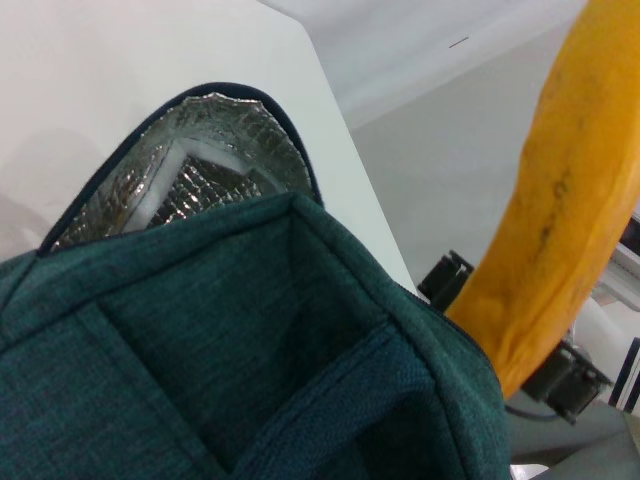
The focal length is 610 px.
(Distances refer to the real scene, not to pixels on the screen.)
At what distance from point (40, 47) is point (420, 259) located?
1.326 m

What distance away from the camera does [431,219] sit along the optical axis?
155.8 centimetres

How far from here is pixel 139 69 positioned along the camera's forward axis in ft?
1.475

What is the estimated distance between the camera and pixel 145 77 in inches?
17.80

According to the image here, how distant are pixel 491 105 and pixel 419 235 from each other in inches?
14.38

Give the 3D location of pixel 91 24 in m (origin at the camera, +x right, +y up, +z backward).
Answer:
(-0.151, 0.149, -0.420)

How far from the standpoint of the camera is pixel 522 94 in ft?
4.623

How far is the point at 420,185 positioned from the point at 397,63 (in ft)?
1.472

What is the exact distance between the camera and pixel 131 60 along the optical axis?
17.52 inches

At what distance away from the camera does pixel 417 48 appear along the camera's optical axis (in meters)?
1.102

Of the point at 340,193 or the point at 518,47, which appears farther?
the point at 518,47

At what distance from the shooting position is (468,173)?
4.914 ft

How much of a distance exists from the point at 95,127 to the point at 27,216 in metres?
0.093

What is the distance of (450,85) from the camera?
4.706ft

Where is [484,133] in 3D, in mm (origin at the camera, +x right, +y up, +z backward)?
(407, 261, -1458)

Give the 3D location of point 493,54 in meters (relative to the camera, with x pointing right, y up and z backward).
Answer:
(0.396, 0.416, -1.353)

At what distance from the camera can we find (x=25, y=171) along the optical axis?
0.320 metres

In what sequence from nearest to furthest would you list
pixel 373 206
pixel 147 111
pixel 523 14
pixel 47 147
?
1. pixel 47 147
2. pixel 147 111
3. pixel 373 206
4. pixel 523 14

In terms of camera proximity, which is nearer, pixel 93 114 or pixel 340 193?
pixel 93 114

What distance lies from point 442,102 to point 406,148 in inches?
5.41

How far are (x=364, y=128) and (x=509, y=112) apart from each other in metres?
0.341

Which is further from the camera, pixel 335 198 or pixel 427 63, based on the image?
pixel 427 63

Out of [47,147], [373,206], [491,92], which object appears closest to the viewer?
[47,147]
